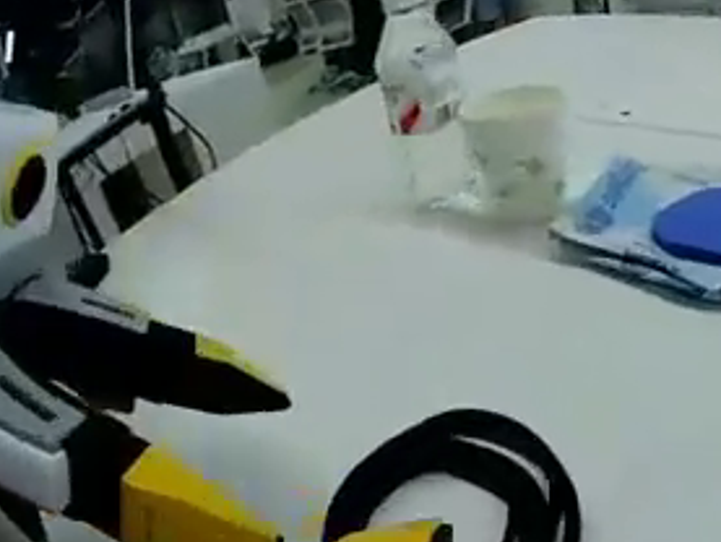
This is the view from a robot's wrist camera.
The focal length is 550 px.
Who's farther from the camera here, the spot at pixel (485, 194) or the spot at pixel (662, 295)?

The spot at pixel (485, 194).

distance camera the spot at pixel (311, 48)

About 442.0 cm.

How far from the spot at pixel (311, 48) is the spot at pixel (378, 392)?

About 457.9 cm.

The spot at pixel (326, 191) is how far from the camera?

About 55.3 cm.

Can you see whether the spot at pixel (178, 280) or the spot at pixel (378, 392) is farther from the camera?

The spot at pixel (178, 280).

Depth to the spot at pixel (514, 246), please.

About 35.6 cm.

